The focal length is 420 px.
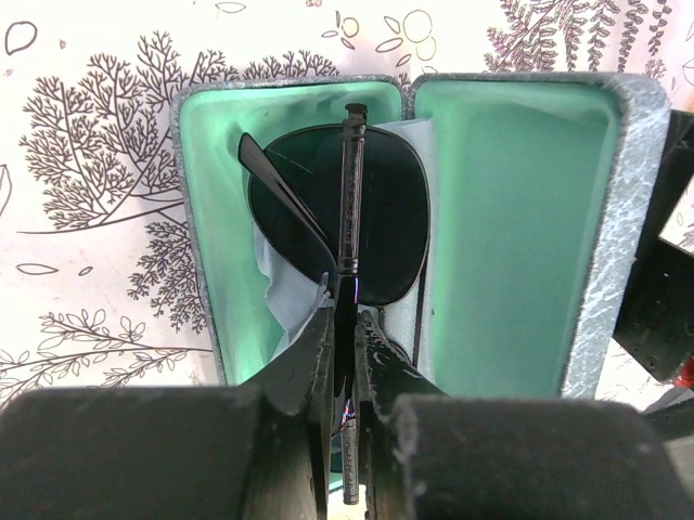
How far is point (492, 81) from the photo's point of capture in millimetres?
114

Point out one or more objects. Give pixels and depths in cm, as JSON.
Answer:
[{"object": "sunglasses", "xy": [374, 207], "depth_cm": 13.4}]

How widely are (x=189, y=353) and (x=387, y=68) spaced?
116 millimetres

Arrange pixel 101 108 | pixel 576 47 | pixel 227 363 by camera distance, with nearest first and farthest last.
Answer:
pixel 101 108 → pixel 227 363 → pixel 576 47

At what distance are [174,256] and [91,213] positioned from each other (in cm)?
2.5

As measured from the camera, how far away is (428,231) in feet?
0.458

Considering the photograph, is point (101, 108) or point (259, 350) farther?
point (259, 350)

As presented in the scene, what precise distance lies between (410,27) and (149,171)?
93 mm

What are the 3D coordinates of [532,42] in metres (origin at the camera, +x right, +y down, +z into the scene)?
(0.070, -0.084, 0.159)

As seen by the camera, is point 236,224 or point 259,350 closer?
point 236,224

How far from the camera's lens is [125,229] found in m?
0.120

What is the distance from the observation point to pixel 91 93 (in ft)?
0.344

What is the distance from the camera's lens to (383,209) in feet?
0.442

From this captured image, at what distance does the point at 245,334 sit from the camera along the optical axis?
0.149 metres

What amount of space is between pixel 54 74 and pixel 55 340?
0.073 metres

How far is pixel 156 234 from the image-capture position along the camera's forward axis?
124 millimetres

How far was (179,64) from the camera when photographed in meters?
0.111

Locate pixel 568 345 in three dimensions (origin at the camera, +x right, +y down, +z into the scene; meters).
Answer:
(0.054, 0.020, 0.104)
